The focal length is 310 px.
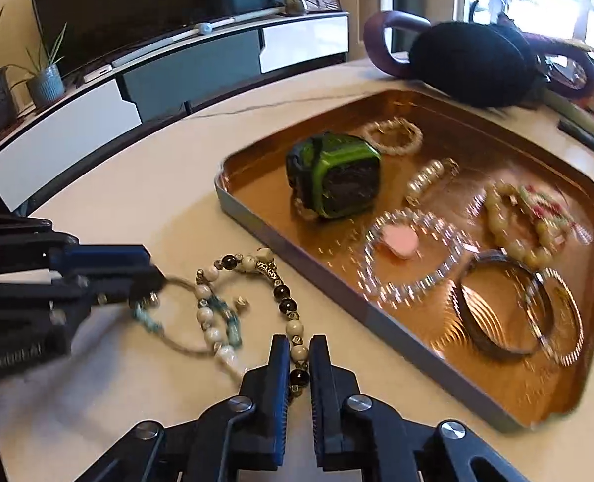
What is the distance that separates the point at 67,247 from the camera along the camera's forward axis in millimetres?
124

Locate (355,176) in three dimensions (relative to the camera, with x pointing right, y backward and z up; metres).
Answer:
(0.033, -0.167, 0.036)

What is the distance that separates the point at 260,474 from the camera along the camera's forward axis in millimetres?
92

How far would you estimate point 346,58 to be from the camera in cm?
149.6

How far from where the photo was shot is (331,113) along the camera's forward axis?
0.255 metres

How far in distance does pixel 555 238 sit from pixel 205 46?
121.8 centimetres

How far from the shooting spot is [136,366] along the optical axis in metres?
0.126

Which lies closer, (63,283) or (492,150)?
(63,283)

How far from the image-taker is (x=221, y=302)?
148mm

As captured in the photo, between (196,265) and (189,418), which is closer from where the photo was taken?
(189,418)

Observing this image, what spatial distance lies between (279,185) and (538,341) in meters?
0.191

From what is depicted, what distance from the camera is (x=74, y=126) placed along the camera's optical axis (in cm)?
77.8

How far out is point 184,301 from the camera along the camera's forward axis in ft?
0.497

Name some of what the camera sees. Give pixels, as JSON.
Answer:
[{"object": "wire bangle", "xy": [174, 320]}, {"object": "clear bead bracelet", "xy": [415, 258]}, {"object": "black-and-cream beaded bracelet", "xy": [281, 295]}]

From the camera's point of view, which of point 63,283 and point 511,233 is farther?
point 511,233

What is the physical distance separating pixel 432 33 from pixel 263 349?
1.152 ft

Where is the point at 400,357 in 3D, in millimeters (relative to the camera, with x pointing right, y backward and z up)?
(46, -122, -51)

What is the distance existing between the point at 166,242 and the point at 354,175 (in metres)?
0.122
